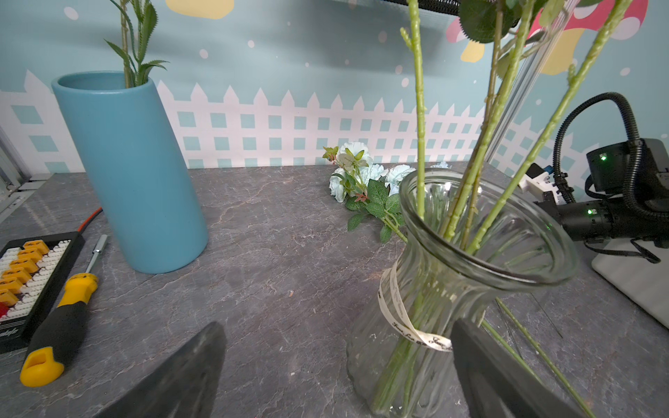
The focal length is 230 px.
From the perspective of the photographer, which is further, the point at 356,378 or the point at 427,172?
the point at 356,378

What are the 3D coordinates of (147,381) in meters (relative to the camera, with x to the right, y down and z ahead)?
(-0.053, 0.046, 0.065)

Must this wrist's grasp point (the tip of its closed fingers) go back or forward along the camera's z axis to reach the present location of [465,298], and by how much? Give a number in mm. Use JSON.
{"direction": "forward", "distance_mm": 37}

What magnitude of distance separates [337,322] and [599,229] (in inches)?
14.75

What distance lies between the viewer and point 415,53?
143 mm

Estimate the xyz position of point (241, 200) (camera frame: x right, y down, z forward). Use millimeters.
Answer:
(-186, -5, 454)

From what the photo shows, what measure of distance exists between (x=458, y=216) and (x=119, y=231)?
13.75 inches

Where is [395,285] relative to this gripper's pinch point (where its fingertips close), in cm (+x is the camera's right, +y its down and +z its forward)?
(4.3, 0.7, 7.8)

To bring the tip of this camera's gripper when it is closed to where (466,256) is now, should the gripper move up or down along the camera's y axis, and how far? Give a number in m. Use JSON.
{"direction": "up", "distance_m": 0.027}

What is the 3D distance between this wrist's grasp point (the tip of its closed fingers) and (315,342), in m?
0.209

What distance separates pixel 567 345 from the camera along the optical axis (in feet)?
1.047

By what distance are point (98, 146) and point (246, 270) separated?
8.06 inches

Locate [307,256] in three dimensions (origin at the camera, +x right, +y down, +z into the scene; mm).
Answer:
(-47, 80, 372)

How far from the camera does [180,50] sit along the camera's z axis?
0.429 m

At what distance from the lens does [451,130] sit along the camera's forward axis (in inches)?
29.58

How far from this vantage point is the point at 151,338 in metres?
0.253

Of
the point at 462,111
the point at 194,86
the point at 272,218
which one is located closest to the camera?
the point at 272,218

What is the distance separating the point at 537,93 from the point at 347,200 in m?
0.672

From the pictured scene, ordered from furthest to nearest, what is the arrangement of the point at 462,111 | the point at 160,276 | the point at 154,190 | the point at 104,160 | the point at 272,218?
1. the point at 462,111
2. the point at 272,218
3. the point at 160,276
4. the point at 154,190
5. the point at 104,160

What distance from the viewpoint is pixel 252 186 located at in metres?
0.493

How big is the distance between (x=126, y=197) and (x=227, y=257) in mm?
145

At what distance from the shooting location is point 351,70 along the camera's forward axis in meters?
0.552

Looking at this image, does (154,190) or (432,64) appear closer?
(154,190)

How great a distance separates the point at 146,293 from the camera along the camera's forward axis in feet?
0.951

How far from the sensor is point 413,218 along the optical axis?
5.00 inches

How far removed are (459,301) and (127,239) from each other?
342 mm

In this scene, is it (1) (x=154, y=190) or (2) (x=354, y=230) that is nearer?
(1) (x=154, y=190)
